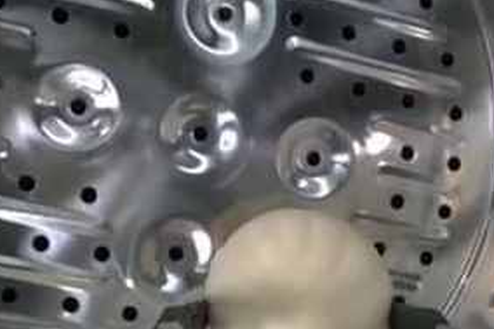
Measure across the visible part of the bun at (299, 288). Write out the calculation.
Actual size ≈ 7.5 cm
Edges: (206, 288), (390, 288)
Apparent size = 390 − 206 = 184 px
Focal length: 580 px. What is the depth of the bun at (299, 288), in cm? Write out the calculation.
Depth = focal length × actual size ÷ apparent size = 580 × 7.5 ÷ 184 = 23.6 cm
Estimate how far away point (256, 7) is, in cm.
24.7
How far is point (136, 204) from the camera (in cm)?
24.3
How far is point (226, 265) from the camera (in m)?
0.235
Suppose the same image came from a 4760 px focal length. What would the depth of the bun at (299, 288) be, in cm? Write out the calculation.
Depth = focal length × actual size ÷ apparent size = 4760 × 7.5 ÷ 184 = 194.0 cm
